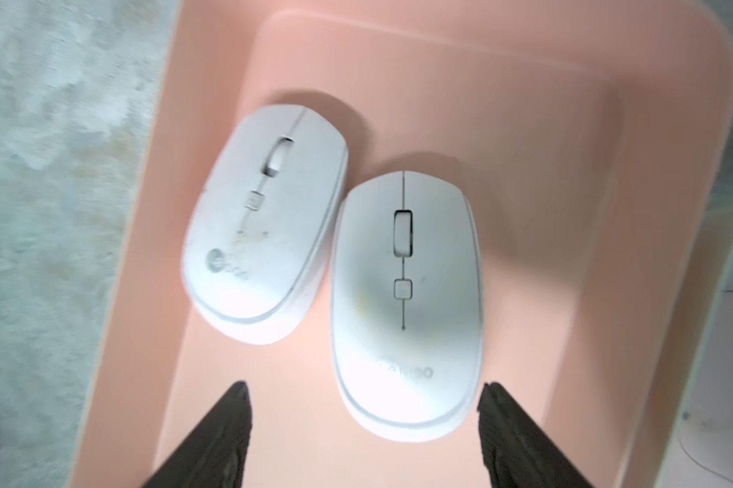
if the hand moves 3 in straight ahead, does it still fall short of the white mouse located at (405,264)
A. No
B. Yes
A
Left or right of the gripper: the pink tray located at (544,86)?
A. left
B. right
B
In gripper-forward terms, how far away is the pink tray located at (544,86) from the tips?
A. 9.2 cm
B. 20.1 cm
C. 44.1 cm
A
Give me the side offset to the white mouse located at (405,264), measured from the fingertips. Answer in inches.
right 0.7 in
